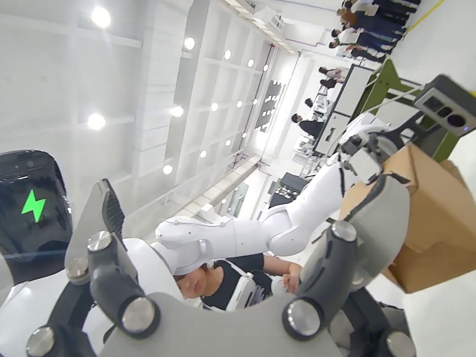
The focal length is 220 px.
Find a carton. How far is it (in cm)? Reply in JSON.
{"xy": [448, 242], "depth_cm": 14.0}
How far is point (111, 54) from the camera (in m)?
3.98
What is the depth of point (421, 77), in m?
2.18
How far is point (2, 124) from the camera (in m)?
3.15
